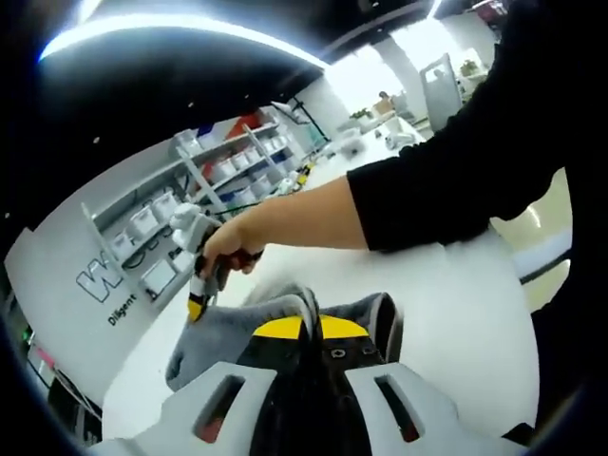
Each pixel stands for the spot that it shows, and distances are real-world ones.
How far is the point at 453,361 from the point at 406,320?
60 mm

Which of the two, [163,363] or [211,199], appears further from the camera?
[211,199]

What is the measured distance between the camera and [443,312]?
0.125 meters

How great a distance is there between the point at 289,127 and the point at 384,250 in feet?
16.901

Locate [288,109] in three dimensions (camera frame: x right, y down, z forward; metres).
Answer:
(-0.183, -1.124, 1.698)

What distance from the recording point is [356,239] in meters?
0.227

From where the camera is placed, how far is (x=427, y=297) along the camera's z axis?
148 millimetres

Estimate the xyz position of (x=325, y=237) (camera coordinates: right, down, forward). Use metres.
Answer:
(0.021, 0.013, 0.236)

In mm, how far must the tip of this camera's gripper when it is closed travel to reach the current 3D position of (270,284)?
241

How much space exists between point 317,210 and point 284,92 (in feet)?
17.745

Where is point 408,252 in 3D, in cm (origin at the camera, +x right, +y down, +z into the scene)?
(11.6, 2.9, 20.9)

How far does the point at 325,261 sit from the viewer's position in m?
0.306

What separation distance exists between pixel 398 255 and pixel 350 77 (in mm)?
5499

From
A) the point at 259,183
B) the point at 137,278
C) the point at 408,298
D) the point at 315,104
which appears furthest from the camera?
the point at 315,104

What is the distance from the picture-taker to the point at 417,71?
10.759ft

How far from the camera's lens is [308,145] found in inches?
200.76

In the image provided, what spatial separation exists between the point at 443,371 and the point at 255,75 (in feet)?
13.699

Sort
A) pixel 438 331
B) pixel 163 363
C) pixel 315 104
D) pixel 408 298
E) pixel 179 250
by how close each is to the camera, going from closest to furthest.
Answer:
pixel 438 331 < pixel 408 298 < pixel 163 363 < pixel 179 250 < pixel 315 104

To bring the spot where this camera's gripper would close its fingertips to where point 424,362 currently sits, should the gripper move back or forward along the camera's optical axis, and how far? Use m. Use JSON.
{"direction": "back", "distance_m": 0.022}

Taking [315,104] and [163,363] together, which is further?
[315,104]

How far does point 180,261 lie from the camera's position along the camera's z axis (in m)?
2.016

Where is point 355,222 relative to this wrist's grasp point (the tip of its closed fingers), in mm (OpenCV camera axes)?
(55, -55, 91)

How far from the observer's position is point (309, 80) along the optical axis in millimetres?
4397

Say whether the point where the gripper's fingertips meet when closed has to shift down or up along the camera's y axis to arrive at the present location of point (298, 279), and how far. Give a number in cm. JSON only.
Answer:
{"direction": "down", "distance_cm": 3.2}

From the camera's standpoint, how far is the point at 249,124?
13.515ft

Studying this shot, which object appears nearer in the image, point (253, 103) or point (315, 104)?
point (253, 103)

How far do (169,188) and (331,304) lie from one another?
3.110 metres
